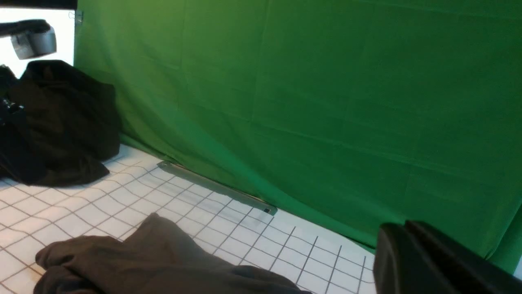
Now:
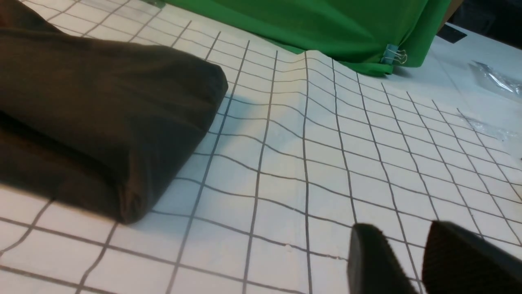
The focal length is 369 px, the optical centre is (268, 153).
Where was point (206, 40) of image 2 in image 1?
[305, 247]
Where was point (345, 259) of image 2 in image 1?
out of view
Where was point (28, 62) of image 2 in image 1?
out of view
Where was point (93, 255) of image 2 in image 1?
out of view
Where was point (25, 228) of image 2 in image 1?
out of view
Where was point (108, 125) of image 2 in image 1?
out of view
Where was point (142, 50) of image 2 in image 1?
[255, 281]
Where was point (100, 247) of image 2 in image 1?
out of view
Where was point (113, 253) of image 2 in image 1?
out of view
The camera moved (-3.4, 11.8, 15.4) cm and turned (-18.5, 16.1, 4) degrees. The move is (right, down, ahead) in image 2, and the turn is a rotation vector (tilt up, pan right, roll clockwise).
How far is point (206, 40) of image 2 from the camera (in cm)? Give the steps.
Same point in image 1: (305, 247)
Lens distortion: small
With the camera's turn undone = (305, 247) rotated by (18.5, -16.1, -4) degrees = (202, 126)
Disparity in y = 126 − 40 = 86 px
Pixels from centre = 126 − 153 = -27 px
Depth = (focal length × move down − pixels from centre × move ahead) ÷ disparity = (369 × 11.8 − (-27) × 15.4) ÷ 86 = (4354.2 − (-415.8)) ÷ 86 = 4770 ÷ 86 = 55.5 cm
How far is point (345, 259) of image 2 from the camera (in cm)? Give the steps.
Same point in image 1: out of view, so can't triangulate
Estimated depth ≈ 29.9 cm
